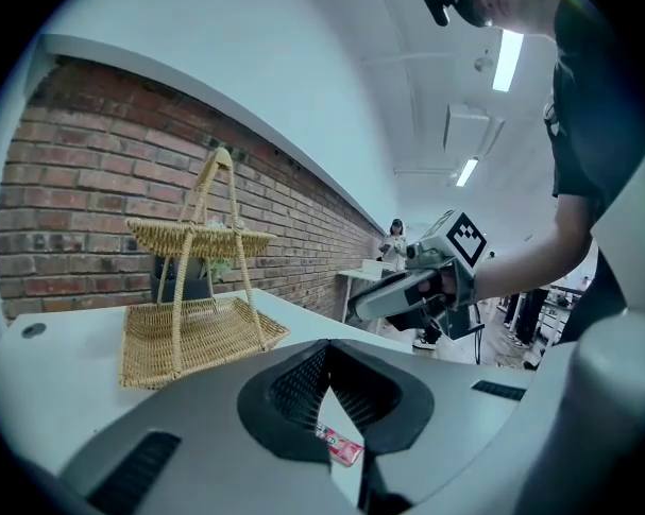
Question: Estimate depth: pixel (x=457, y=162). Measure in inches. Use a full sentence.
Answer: Measured from the camera, pixel (x=457, y=162) is 89.7 in away.

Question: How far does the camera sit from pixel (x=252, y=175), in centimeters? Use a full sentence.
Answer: The depth of pixel (x=252, y=175) is 66.5 cm.

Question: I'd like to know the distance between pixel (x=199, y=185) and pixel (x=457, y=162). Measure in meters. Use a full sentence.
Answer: Measured in 3D, the distance from pixel (x=199, y=185) to pixel (x=457, y=162) is 3.861 m.

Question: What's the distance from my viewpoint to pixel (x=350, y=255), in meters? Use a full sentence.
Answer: The range from the camera to pixel (x=350, y=255) is 1.826 m.

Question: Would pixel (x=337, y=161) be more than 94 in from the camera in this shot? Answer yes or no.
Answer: No.

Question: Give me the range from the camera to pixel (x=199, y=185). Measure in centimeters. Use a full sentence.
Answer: The z-distance from the camera to pixel (x=199, y=185) is 24.3 cm.

